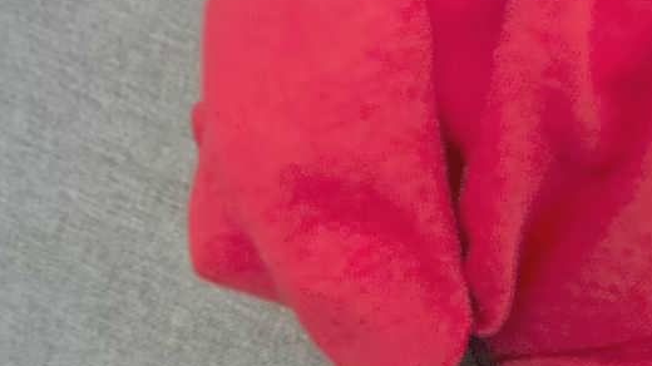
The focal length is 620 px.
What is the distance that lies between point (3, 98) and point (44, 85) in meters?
0.01

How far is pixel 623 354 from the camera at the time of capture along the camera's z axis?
0.09 metres

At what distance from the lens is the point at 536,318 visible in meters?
0.09

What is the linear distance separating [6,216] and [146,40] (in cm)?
5.2

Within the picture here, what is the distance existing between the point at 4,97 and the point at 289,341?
0.276 feet

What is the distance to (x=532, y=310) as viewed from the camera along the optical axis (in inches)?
3.59

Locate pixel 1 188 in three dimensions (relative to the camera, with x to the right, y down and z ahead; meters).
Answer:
(-0.071, 0.002, 0.146)

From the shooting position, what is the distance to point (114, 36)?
0.444 ft

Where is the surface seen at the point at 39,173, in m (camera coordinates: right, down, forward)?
(-0.061, -0.001, 0.142)

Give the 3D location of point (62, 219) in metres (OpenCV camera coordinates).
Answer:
(-0.056, 0.008, 0.139)

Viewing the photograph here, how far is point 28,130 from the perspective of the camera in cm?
14.3

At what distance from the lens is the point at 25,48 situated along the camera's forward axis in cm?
14.4

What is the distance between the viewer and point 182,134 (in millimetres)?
128

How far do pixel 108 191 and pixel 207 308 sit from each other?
3.3 cm

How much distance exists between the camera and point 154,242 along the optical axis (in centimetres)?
12.9

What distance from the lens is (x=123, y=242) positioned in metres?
0.13
